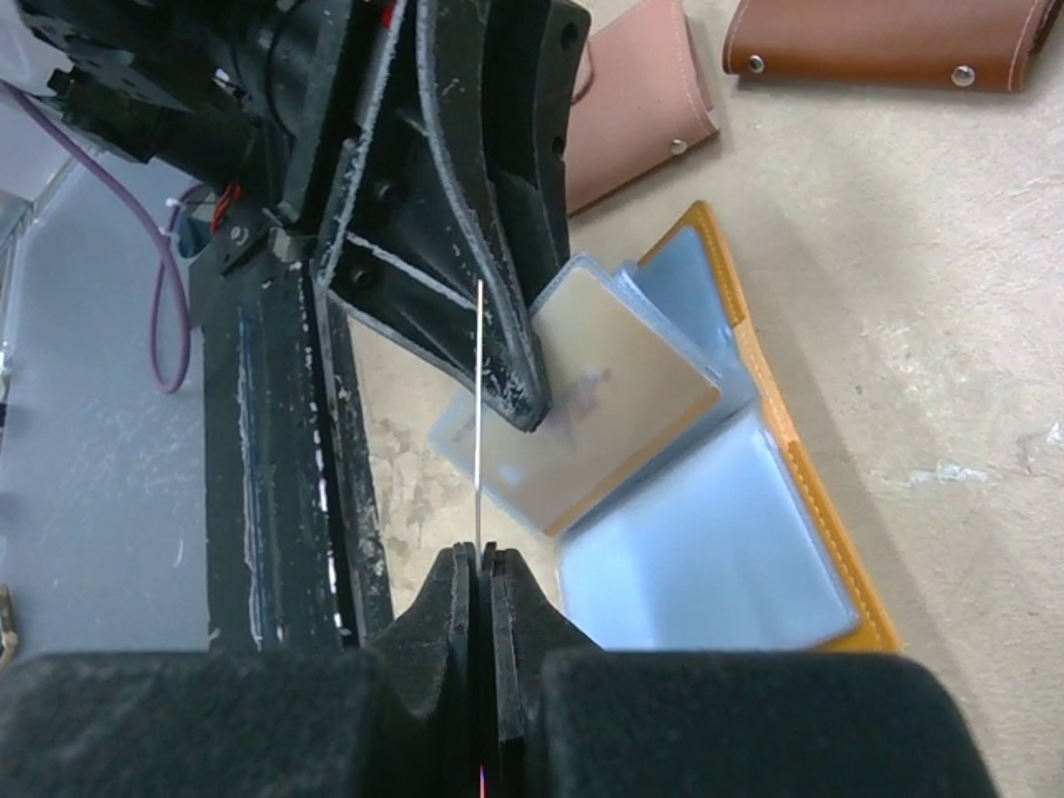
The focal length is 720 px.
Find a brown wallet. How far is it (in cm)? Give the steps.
Location: (890, 42)
Edge pixels: (724, 46), (1041, 46)
Size in pixels = 1041 - 724 = 317 px
Actual size ≈ 10.4 cm
Depth = focal length * actual size / size in pixels = 720 * 10.4 / 317 = 23.6 cm
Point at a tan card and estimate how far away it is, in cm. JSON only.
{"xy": [607, 391], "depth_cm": 20.8}
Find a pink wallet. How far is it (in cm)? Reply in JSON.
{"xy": [632, 108], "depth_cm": 29.5}
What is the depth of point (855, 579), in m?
0.174
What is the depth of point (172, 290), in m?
0.592
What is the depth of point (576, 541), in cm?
24.4
